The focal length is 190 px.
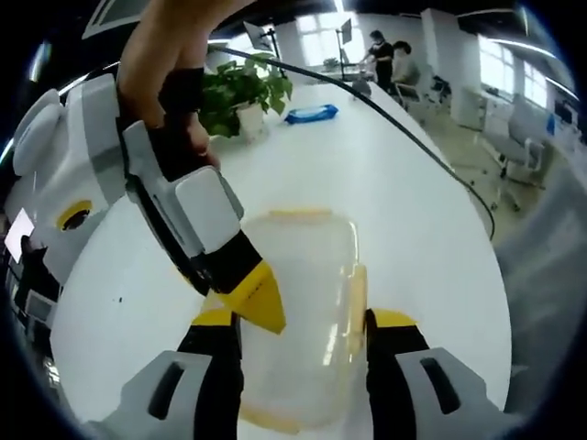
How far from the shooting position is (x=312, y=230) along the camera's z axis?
0.260 m

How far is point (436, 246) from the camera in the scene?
19.9cm

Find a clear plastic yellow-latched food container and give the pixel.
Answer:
(298, 312)

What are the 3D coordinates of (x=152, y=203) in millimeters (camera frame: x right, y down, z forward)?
(-92, -11, 96)

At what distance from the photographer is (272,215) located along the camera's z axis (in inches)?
11.56

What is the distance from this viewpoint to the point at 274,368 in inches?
5.69

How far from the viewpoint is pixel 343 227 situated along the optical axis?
0.252 meters

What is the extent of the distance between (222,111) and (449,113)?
174.96 inches

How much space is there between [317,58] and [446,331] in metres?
4.657

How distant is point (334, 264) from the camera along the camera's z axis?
0.713 feet

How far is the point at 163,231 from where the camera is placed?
10.8cm

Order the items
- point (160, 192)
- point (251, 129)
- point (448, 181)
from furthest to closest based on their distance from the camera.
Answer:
point (251, 129) > point (448, 181) > point (160, 192)

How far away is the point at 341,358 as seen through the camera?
14.2 centimetres

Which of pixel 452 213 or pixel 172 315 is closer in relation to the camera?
pixel 172 315

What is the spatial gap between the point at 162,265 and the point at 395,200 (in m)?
0.393

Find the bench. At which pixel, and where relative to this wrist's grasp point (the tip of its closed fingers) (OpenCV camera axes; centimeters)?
(394,183), offset (16.1, -11.1, 17.0)

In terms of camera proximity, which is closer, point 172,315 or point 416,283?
point 416,283

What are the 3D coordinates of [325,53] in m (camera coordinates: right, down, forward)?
(0.540, -3.538, 2.977)

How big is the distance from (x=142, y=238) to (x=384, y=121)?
28.96 inches

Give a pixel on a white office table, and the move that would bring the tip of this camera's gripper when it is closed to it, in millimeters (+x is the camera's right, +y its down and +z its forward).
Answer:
(413, 211), offset (165, -63, 122)
